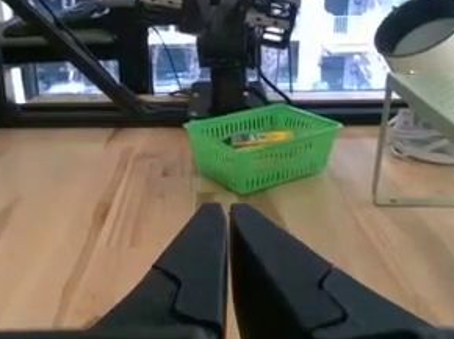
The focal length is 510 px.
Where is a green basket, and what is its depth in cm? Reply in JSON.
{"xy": [248, 171], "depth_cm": 53.4}
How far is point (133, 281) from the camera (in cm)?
40.8
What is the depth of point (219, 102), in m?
0.757
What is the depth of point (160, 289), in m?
0.067
